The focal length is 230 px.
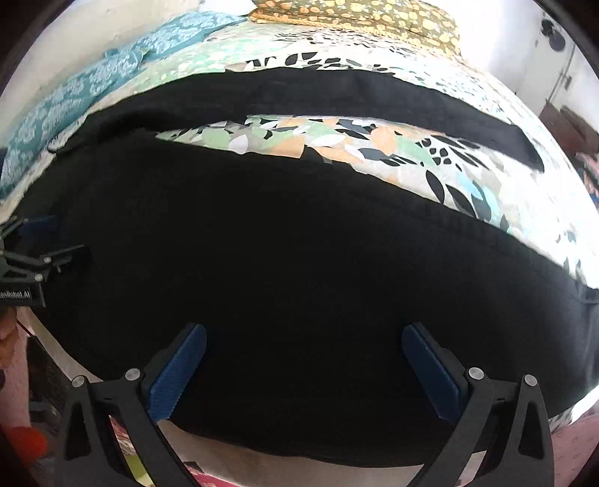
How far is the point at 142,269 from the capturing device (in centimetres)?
11.6

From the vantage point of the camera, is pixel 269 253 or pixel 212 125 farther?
pixel 212 125

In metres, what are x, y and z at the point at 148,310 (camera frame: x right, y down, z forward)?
(-0.087, 0.030, 0.106)

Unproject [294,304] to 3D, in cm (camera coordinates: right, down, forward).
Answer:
(-0.4, 2.3, 11.0)

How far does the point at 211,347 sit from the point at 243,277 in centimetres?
4.0

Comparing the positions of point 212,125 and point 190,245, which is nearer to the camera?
point 190,245

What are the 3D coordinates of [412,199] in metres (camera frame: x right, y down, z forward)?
(0.076, -0.040, 0.143)

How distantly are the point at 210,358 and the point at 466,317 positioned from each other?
141mm

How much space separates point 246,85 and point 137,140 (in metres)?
0.182

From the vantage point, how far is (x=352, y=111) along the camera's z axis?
0.220 metres

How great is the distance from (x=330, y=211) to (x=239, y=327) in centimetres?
8.3

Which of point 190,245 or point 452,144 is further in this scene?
point 452,144

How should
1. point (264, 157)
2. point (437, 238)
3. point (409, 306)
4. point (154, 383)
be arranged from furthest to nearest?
point (264, 157) > point (437, 238) > point (409, 306) > point (154, 383)

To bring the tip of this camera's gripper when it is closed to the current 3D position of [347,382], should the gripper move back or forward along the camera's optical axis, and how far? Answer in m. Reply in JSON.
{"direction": "back", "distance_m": 0.036}

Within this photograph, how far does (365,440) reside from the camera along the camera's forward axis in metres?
0.080

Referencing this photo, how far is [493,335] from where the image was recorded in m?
0.099

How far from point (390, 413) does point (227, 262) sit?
11.4cm

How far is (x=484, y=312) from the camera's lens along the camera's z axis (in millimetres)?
106

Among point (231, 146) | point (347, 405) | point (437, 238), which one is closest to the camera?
point (347, 405)

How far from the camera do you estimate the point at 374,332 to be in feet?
0.341

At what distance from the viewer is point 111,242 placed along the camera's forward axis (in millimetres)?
123

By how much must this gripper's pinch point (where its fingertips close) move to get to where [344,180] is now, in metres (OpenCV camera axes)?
(0.027, -0.087, 0.016)

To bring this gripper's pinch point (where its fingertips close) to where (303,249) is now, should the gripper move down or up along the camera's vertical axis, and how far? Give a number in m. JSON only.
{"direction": "up", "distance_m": 0.041}

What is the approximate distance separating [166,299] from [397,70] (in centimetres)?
51.7

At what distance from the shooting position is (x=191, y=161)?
0.159m

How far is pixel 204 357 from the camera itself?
98 mm

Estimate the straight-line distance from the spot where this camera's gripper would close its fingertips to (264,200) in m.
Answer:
0.076
